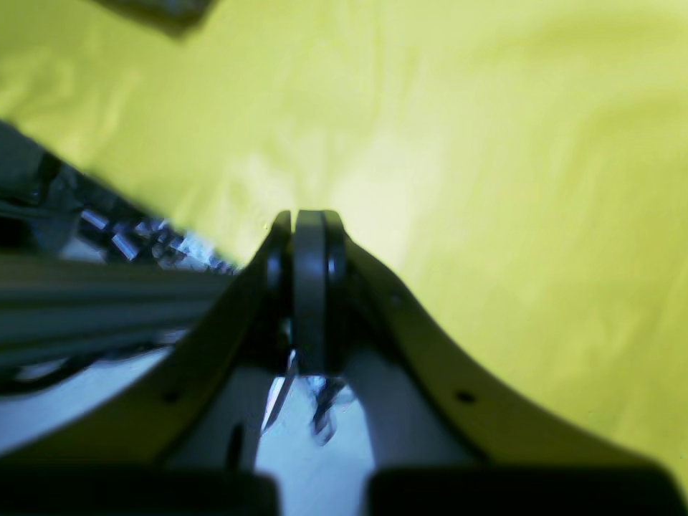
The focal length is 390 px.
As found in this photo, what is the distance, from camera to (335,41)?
10.34 inches

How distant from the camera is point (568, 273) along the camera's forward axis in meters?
0.23

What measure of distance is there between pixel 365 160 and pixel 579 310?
15.1 centimetres

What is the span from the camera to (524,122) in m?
0.24

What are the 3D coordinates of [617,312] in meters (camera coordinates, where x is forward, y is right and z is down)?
(0.227, 0.149, 0.030)

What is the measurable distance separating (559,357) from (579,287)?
4.1 cm

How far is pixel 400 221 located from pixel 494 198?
0.183 ft

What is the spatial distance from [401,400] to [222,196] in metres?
0.23

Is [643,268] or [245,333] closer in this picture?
[245,333]

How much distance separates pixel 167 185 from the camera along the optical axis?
0.904ft

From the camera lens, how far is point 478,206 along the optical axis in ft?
0.79

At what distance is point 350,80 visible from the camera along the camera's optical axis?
25.9cm

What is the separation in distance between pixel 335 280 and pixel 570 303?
0.19m

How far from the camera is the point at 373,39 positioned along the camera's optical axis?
0.26 metres

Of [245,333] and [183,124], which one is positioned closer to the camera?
[245,333]

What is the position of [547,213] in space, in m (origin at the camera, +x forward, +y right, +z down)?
(0.236, 0.117, -0.025)

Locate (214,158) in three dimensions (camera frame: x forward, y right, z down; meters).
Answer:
(0.271, -0.092, -0.071)

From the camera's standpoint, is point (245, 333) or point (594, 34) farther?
point (594, 34)

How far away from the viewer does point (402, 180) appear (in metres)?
0.25

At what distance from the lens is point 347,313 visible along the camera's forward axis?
9.4 centimetres

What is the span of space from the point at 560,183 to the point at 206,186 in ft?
0.74
